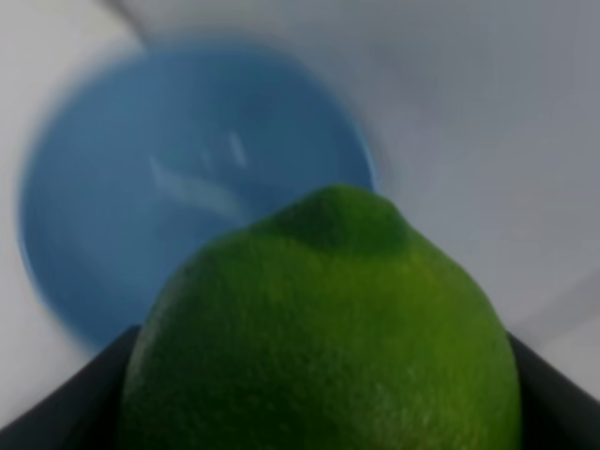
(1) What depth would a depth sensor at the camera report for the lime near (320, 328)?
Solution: The depth is 7.7 cm.
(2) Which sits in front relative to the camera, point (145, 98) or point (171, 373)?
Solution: Should be point (171, 373).
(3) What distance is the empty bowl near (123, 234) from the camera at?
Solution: Depth: 37.2 cm.
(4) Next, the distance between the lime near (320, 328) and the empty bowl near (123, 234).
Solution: 31.7 cm
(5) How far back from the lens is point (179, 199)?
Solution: About 38.3 cm.
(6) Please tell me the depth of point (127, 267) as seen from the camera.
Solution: The camera is 36.5 cm from point (127, 267).
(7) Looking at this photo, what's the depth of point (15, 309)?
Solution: I'd say 35.7 cm.
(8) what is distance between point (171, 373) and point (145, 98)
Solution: My estimate is 34.5 cm.
